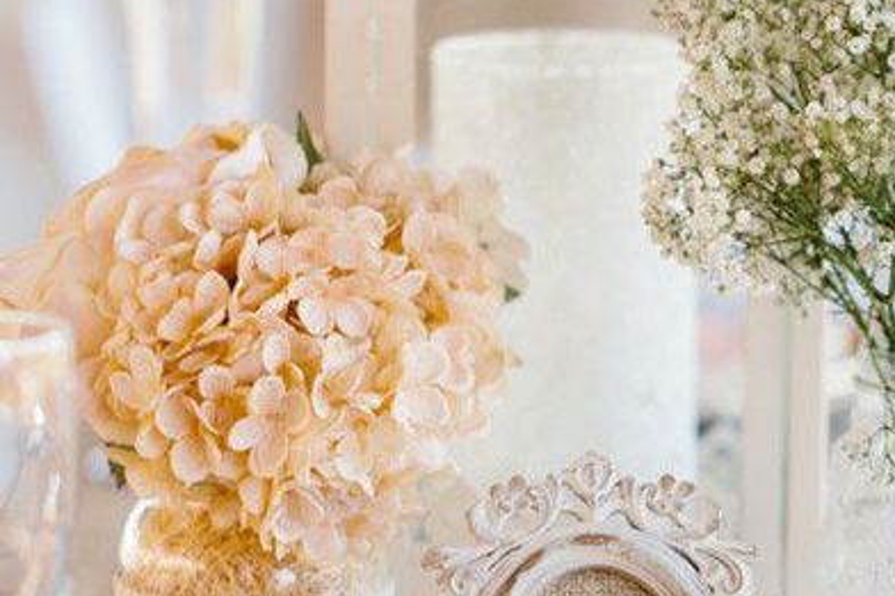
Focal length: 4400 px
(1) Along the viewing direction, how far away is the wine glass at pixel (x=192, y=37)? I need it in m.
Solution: 1.74 meters
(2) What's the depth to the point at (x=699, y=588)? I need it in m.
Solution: 1.20 meters
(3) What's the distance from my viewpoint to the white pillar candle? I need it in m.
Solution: 1.35 meters
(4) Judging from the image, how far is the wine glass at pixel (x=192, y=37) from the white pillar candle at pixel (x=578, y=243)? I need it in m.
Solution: 0.43 meters
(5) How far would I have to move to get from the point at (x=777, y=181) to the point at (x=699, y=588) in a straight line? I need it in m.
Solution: 0.11 meters
